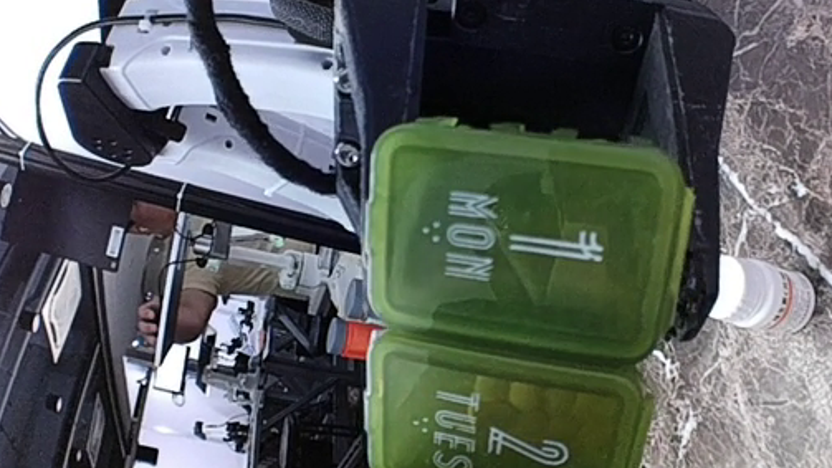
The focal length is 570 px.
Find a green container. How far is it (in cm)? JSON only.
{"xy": [525, 243], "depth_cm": 7.0}
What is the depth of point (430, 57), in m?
0.140
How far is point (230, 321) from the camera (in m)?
3.379
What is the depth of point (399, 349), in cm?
7.7
